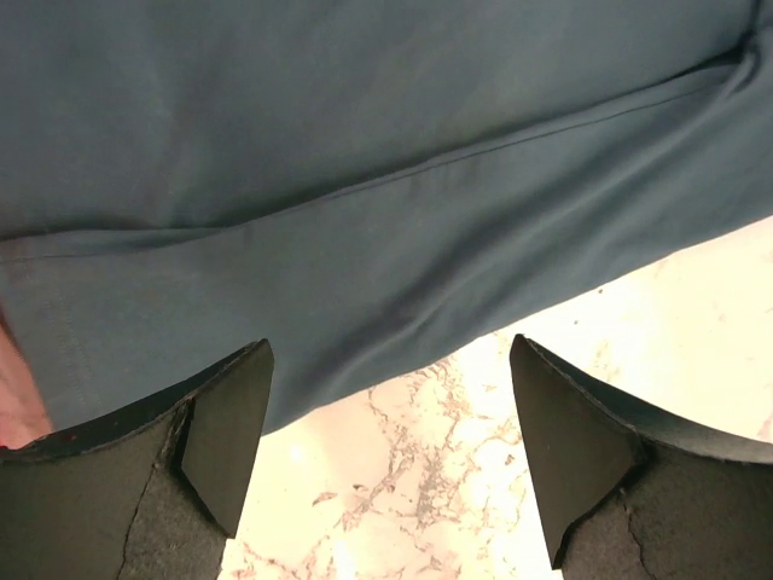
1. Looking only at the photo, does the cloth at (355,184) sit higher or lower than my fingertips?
higher
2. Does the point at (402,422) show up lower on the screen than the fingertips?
yes
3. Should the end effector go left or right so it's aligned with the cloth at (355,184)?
left
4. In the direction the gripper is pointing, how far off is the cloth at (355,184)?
4.0 inches
